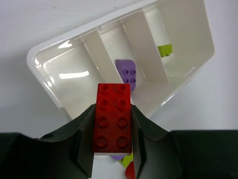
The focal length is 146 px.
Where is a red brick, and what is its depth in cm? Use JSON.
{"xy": [112, 127], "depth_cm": 12.2}
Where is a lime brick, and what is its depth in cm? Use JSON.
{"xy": [165, 49], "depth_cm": 29.8}
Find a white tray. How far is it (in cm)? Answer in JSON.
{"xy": [35, 55], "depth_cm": 13.0}
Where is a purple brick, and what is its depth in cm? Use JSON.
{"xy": [126, 73], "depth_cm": 26.2}
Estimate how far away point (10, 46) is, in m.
0.193
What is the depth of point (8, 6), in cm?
18.9
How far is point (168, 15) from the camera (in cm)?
31.9
